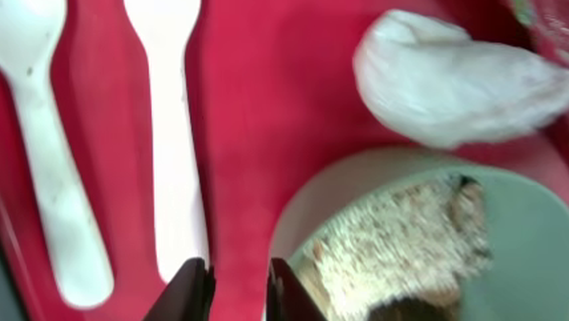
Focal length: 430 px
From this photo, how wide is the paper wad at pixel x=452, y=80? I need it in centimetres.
3.6 cm

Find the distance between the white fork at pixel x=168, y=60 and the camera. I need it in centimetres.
15.2 cm

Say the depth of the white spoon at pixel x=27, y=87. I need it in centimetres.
14.1 cm

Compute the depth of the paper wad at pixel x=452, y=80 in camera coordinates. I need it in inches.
5.2 in

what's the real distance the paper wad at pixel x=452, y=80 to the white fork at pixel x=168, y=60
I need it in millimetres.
93 mm

